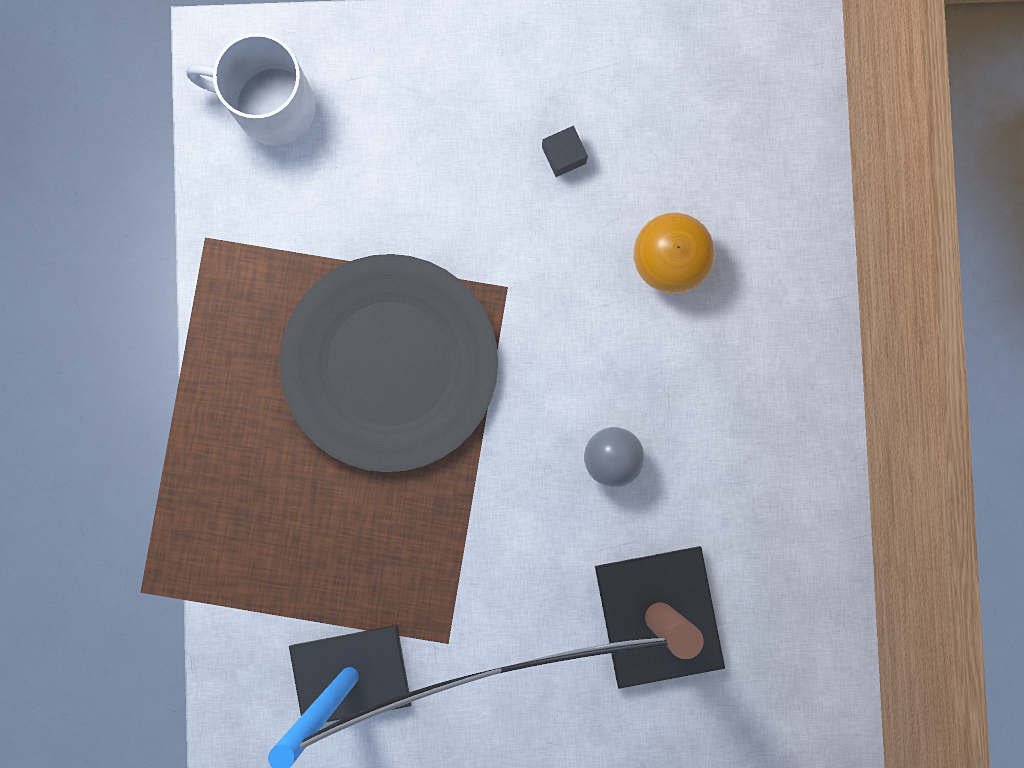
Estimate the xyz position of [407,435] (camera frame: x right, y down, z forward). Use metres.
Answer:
(-0.103, 0.051, 1.394)

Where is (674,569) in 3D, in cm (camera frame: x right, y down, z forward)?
(15.9, 18.1, 137.9)

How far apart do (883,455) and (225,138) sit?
72.0 centimetres

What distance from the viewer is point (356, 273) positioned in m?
1.40

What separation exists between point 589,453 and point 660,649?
205 millimetres

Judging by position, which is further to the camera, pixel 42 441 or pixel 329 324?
pixel 42 441

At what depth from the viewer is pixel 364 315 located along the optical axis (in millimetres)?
1407

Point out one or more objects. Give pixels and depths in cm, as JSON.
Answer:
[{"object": "block", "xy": [564, 151], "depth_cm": 138.8}, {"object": "plate", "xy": [388, 363], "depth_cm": 140.4}]

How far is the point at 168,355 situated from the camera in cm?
234.2

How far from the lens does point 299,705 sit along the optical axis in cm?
137.2

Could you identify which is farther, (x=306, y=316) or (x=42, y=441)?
(x=42, y=441)

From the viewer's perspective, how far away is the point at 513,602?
1392mm

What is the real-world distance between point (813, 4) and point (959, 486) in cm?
55.4

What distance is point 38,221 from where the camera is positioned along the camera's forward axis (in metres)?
2.36

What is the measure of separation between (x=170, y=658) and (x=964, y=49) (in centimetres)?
166.5

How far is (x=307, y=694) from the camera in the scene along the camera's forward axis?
137.1 cm

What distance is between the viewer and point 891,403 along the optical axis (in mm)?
1305
